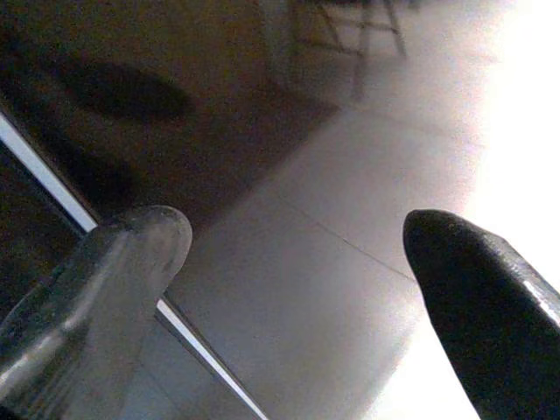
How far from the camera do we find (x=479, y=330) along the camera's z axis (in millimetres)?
71

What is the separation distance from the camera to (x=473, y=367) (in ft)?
0.235

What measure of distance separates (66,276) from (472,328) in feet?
0.255

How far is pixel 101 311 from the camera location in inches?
2.51

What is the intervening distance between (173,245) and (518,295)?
0.079 meters

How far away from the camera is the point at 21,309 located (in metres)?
0.056

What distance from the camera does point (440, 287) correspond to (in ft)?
0.273

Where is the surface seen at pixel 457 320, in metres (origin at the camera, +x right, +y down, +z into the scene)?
(0.039, 0.025, 0.077)

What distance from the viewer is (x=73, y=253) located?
64 millimetres

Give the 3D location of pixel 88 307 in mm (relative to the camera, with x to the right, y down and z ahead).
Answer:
(-33, 18, 61)

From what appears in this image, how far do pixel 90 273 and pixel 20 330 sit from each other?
0.012 m

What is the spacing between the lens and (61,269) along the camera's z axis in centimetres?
6.1

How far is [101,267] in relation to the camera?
63 millimetres

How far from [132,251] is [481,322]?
7.2 cm

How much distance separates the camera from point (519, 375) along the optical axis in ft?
0.204

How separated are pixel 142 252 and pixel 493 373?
2.93 inches

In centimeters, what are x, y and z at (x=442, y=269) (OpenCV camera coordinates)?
(3.8, 1.5, 8.3)

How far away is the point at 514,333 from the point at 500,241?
0.019m
